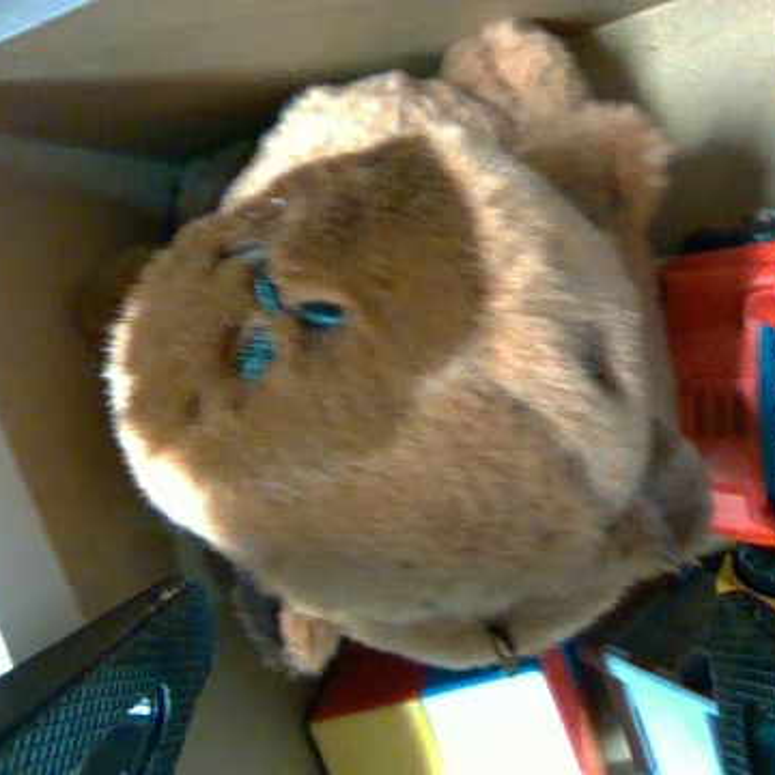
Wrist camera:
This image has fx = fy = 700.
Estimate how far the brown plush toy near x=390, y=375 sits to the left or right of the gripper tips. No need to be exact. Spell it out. left: seven millimetres
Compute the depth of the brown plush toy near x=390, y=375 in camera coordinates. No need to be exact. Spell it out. seventy-five millimetres
